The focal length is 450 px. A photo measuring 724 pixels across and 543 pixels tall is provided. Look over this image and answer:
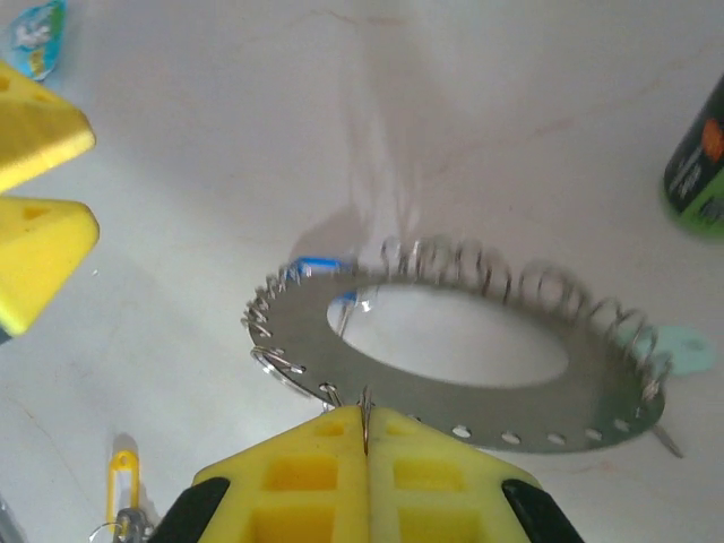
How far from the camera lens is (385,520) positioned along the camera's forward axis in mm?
55

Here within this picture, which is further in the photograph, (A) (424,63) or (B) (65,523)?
(B) (65,523)

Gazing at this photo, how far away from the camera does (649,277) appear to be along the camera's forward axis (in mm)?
200

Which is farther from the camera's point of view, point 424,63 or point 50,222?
point 424,63

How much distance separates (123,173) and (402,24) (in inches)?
9.19

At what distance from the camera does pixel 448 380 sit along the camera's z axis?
0.728 ft

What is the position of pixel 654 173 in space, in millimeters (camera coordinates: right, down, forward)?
(140, -47, 209)

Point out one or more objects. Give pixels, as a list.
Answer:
- keyring (453, 368)

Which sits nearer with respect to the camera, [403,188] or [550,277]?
[550,277]

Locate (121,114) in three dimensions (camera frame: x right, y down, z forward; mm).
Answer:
(-194, -128, 359)

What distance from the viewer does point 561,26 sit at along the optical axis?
0.241m

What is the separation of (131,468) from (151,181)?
0.652ft

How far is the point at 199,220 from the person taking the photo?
30.4cm

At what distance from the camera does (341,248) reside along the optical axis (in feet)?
0.854

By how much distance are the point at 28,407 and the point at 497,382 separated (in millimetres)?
332

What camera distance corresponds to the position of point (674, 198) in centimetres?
18.8

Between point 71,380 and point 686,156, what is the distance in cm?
38.2

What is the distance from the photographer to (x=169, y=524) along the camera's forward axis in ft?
0.177
